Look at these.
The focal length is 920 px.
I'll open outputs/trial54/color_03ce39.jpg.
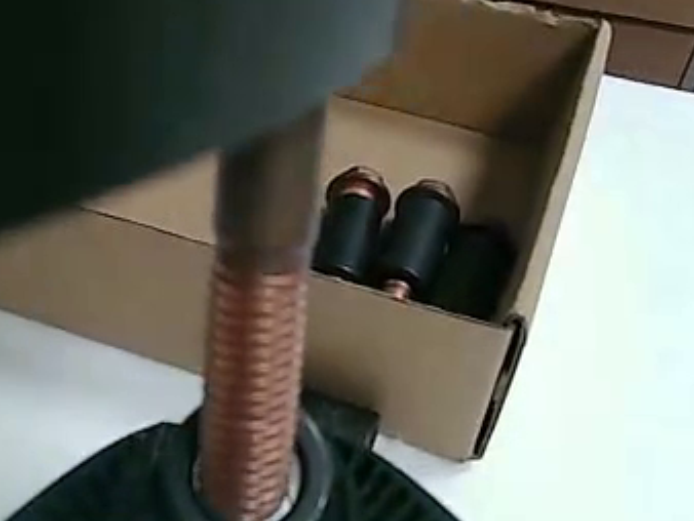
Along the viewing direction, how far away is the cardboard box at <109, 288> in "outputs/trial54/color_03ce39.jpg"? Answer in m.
About 0.284 m

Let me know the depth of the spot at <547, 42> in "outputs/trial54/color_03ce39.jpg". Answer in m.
About 0.392 m

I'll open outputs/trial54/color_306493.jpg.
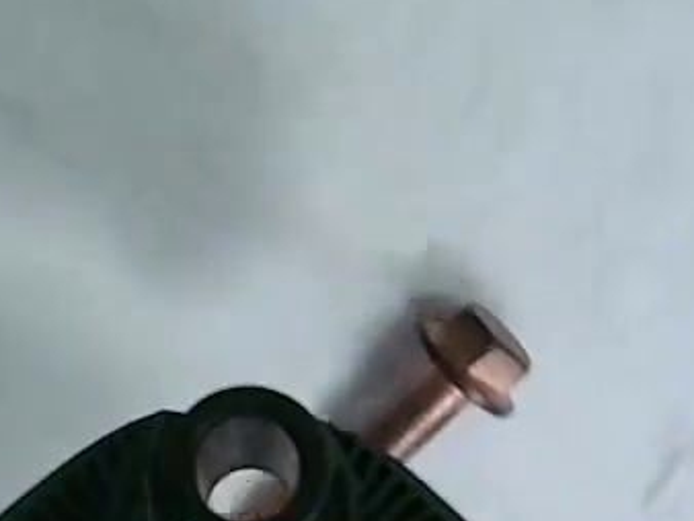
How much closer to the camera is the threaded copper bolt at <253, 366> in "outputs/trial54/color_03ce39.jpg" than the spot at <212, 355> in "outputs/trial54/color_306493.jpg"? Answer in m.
0.047 m

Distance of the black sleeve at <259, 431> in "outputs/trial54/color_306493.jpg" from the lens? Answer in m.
About 0.121 m

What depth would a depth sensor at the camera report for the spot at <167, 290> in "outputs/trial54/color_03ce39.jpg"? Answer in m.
About 0.278 m

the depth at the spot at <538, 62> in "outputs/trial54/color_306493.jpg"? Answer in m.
About 0.145 m

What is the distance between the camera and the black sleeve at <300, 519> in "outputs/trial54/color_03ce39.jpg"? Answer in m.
About 0.119 m

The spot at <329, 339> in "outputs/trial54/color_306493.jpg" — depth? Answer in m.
About 0.156 m

